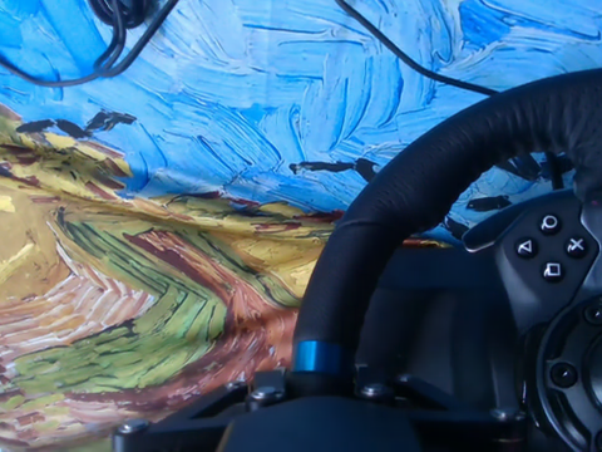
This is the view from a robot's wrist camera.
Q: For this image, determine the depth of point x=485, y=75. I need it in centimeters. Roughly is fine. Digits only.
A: 32
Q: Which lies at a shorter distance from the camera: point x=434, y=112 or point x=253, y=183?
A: point x=434, y=112
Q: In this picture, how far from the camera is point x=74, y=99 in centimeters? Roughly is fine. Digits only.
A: 40
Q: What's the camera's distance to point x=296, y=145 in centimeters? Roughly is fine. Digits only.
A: 38
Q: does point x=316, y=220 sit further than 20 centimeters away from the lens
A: yep
